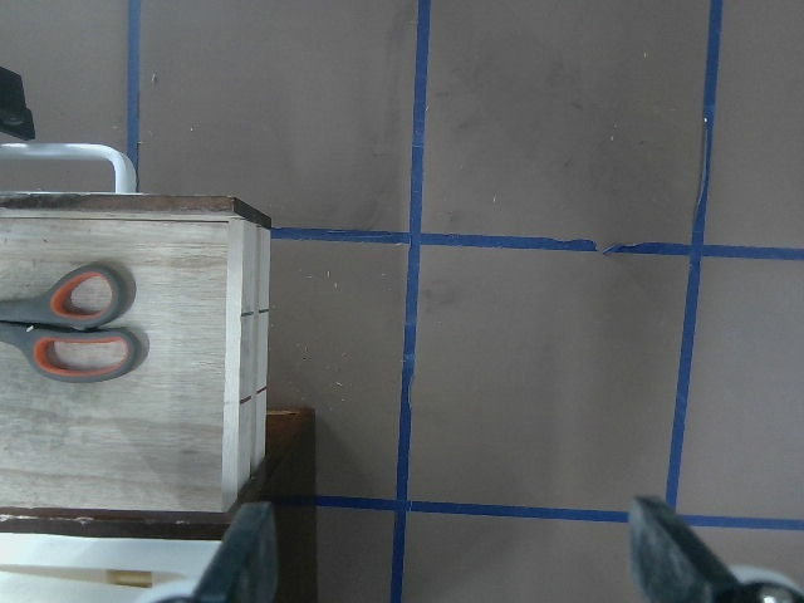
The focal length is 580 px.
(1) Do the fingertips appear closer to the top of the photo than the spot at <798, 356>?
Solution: no
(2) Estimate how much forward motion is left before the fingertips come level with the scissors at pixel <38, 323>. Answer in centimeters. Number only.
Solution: 22.5
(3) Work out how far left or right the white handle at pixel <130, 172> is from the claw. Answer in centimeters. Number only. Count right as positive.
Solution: -18.4
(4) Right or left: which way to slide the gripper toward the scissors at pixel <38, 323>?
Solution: left
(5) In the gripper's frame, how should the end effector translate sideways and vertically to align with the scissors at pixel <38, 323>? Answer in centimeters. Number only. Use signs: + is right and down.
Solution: -25.6, -2.1
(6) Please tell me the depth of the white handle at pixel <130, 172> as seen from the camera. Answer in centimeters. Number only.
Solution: 36.0
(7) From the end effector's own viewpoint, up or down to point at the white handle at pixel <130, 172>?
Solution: up
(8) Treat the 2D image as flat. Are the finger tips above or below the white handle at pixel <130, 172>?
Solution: below
